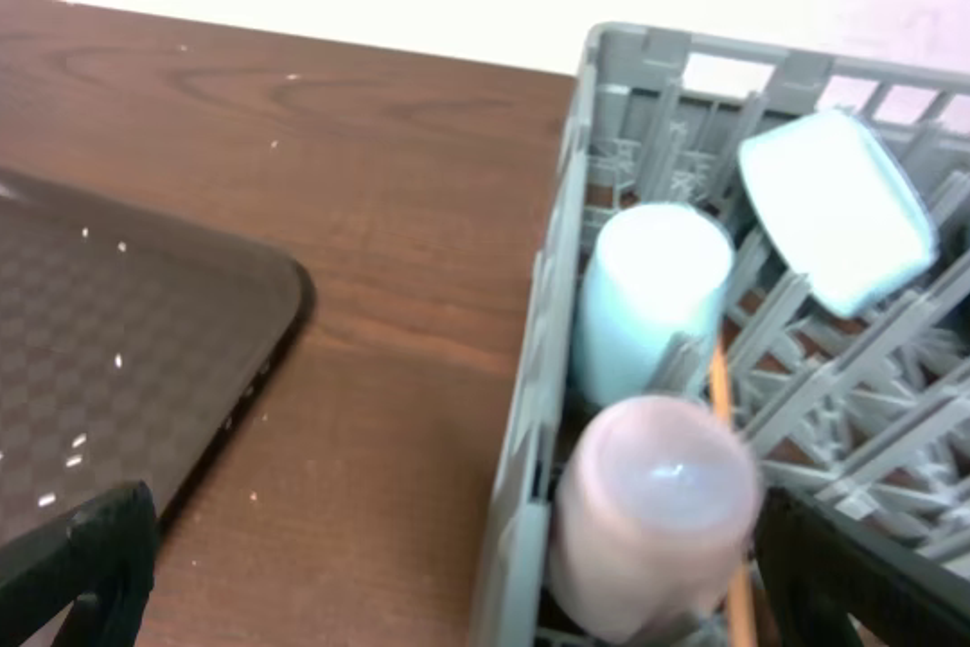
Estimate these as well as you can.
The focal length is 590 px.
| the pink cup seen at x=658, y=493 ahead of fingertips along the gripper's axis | 6.9 cm. |
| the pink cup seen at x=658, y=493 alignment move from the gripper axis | 5.9 cm right, 5.1 cm down. |
